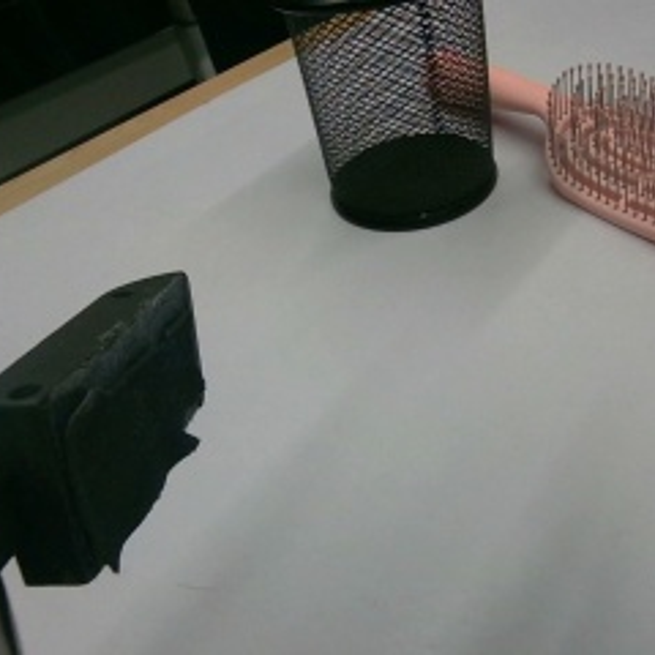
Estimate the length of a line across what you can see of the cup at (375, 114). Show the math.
Actual size ≈ 7.5 cm
Endpoints: (314, 119), (489, 106)
Size in the image = √((489 − 314)² + (119 − 106)²) = 175 px
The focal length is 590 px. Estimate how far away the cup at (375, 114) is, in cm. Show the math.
Depth = focal length × actual size / size in the image = 590 × 7.5 / 175 = 25.3 cm
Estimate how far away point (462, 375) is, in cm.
19.7
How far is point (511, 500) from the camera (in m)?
0.161
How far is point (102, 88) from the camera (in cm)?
156.6
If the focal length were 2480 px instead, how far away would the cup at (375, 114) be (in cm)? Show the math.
Depth = focal length × actual size / size in the image = 2480 × 7.5 / 175 = 106.3 cm
